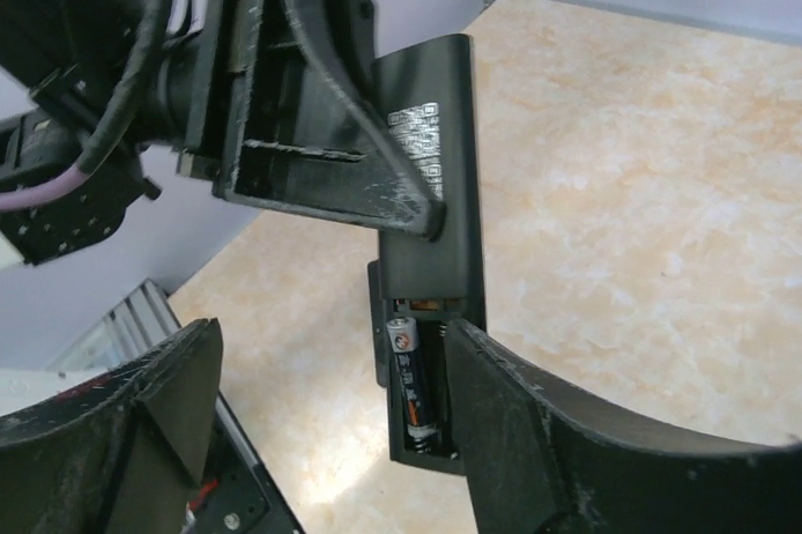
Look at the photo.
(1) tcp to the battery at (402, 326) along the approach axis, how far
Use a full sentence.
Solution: In the pointing direction, the distance still to close between the jaws and the battery at (402, 326) is 0.5 in.
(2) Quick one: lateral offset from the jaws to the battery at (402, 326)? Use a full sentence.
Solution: The arm's lateral step to align the jaws with the battery at (402, 326) is 1.0 in right.
